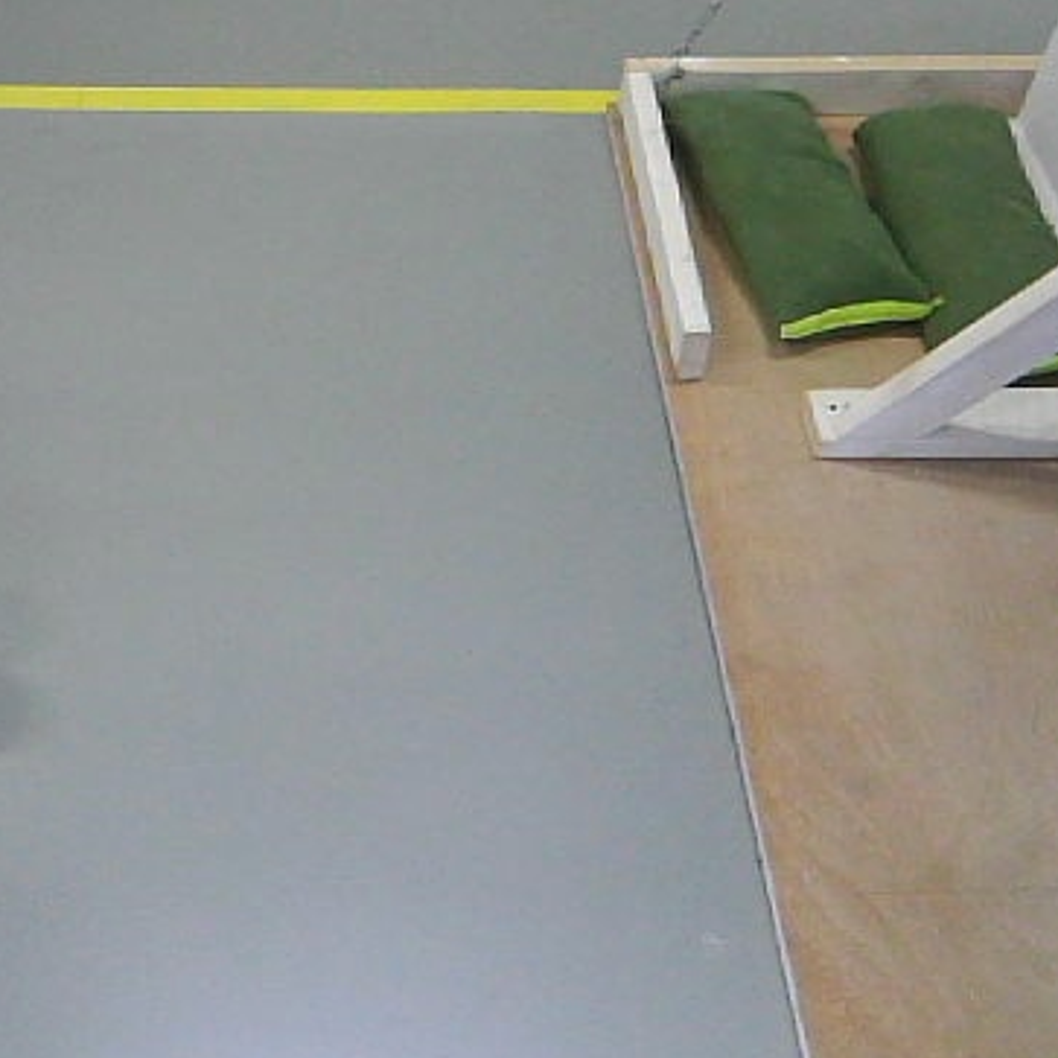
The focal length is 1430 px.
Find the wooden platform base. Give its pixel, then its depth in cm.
(969, 674), 146.9 cm
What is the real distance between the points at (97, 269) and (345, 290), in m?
0.329
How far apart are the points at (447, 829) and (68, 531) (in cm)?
54.5
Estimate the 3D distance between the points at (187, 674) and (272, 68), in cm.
105.8
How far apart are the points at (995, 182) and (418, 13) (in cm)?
93.5
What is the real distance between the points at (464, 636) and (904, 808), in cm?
45.9
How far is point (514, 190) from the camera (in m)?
1.979
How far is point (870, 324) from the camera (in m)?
1.766
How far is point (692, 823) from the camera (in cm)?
138.9
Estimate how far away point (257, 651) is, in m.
1.501
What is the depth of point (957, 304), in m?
1.743
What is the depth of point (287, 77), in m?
2.119
